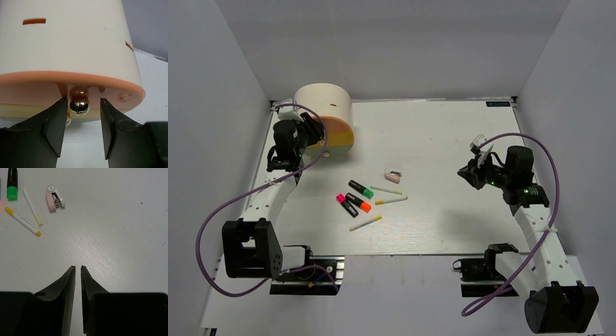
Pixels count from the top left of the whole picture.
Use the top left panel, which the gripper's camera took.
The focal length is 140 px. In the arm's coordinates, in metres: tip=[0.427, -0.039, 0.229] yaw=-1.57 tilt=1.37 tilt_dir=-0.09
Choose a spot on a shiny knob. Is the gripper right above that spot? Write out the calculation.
Shiny knob: pixel (80, 105)
Spot straight below the gripper: (83, 100)
Error right in the image ~ -0.007 m
Error up in the image ~ -0.008 m
Image right, in the arm's axes = (cos(yaw), sin(yaw)) = (cos(-1.57), sin(-1.57)) = (0.001, -1.000)
Image up, in the arm's axes = (-sin(yaw), cos(yaw)) = (1.000, 0.001)
Move = error right * image right + error up * image up = -0.007 * (0.001, -1.000) + (-0.008) * (1.000, 0.001) = (-0.008, 0.007) m
New position = tip + move = (0.427, -0.039) + (-0.008, 0.007) = (0.419, -0.032) m
Distance to move = sqrt((-0.008)**2 + 0.007**2) = 0.011 m
Lined up (within 0.02 m)? 0.011 < 0.02, so yes
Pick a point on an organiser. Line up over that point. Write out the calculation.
Organiser: pixel (59, 45)
Spot straight below the gripper: (83, 100)
Error right in the image ~ -0.039 m
Error up in the image ~ 0.032 m
Image right, in the arm's axes = (cos(yaw), sin(yaw)) = (cos(-1.57), sin(-1.57)) = (0.001, -1.000)
Image up, in the arm's axes = (-sin(yaw), cos(yaw)) = (1.000, 0.001)
Move = error right * image right + error up * image up = -0.039 * (0.001, -1.000) + 0.032 * (1.000, 0.001) = (0.032, 0.039) m
New position = tip + move = (0.427, -0.039) + (0.032, 0.039) = (0.459, 0.000) m
Distance to move = sqrt(0.032**2 + 0.039**2) = 0.050 m
Already lined up (within 0.02 m)? 0.050 >= 0.02, so no
